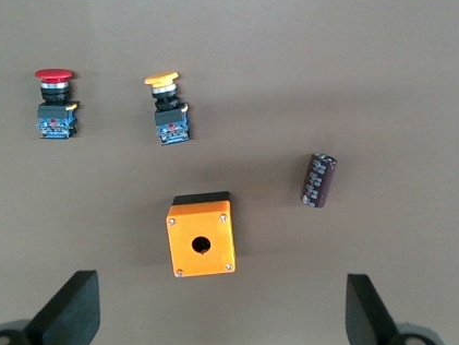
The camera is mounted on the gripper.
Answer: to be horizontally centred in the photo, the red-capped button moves right.
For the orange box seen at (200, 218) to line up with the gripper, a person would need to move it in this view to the right.
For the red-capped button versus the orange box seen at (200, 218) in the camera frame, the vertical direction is up.
